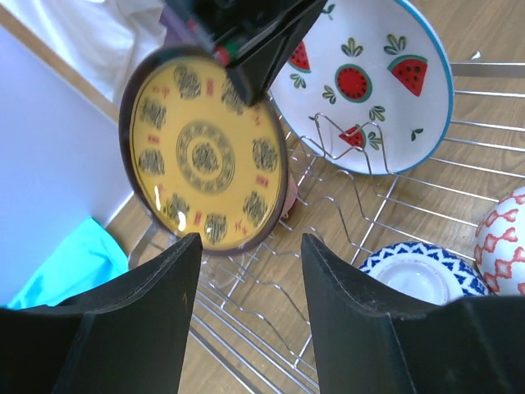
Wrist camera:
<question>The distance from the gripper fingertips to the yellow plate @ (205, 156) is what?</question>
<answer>11.2 centimetres.</answer>
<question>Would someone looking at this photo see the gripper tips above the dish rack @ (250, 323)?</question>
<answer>Yes.</answer>
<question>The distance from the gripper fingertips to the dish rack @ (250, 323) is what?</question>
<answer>24.9 centimetres.</answer>
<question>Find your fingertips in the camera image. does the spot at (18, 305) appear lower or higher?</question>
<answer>Lower.</answer>
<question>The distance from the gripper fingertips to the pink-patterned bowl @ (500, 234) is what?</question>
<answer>19.9 centimetres.</answer>
